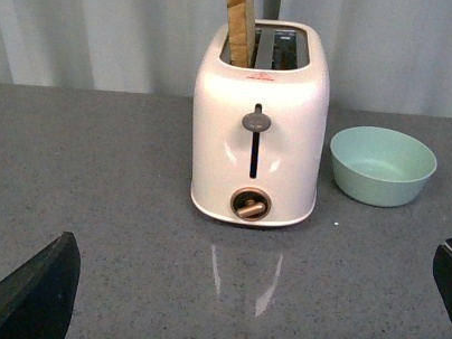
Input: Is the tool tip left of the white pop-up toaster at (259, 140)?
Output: yes
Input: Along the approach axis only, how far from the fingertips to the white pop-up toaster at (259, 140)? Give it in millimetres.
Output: 267 millimetres
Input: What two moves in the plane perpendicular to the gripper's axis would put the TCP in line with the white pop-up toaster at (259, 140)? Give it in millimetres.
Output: right 31 millimetres, down 112 millimetres
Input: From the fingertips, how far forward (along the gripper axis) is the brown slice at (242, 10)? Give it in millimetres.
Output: 353 millimetres
